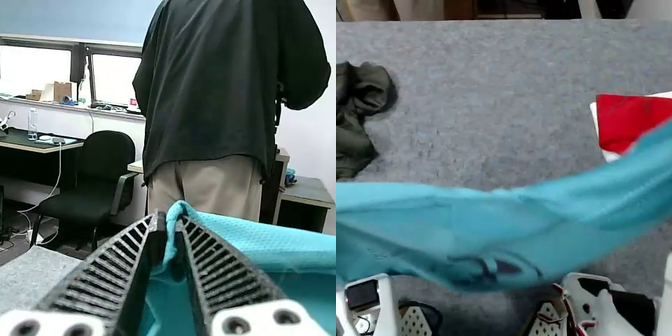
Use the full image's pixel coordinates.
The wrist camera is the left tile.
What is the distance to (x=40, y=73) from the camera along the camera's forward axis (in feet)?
7.899

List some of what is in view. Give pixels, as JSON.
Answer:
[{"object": "teal shirt", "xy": [301, 259]}]

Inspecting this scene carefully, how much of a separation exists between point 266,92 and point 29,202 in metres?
2.071

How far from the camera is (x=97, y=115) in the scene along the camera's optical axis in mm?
2151

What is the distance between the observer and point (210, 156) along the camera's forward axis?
2.262 feet

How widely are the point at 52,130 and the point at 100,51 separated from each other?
64.0 centimetres

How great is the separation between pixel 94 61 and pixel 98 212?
3.792ft

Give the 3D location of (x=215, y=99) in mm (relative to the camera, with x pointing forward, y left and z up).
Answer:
(680, -102, 147)

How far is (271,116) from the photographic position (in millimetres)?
712

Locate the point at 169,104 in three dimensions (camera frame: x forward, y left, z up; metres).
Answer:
(0.744, -0.004, 0.148)

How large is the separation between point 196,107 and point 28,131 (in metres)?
1.806

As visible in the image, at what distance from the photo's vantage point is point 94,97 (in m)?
2.276

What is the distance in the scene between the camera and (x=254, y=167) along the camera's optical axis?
699mm

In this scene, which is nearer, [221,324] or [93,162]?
[221,324]

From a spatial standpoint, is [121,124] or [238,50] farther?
[121,124]

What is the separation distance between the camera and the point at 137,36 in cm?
201.9

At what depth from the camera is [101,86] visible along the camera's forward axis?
225.1cm
